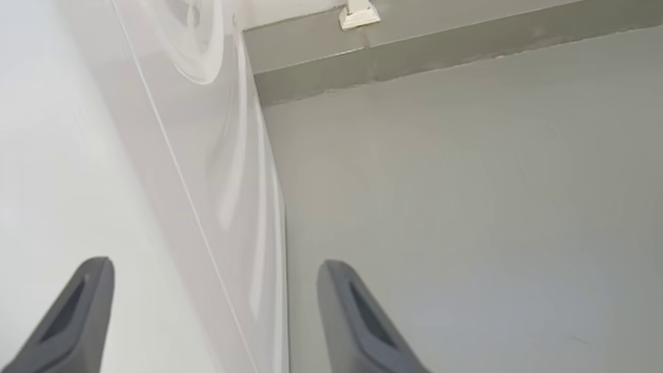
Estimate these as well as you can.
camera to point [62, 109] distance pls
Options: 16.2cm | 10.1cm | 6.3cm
16.2cm
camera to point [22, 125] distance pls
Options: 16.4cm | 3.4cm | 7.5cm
16.4cm
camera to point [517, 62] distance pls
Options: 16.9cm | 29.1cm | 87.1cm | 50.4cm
87.1cm
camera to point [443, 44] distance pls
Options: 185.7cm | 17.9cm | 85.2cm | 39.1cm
85.2cm
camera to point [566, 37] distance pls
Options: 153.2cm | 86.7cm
86.7cm
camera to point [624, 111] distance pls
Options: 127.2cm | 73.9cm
73.9cm
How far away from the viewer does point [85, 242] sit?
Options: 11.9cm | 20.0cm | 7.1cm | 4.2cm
20.0cm
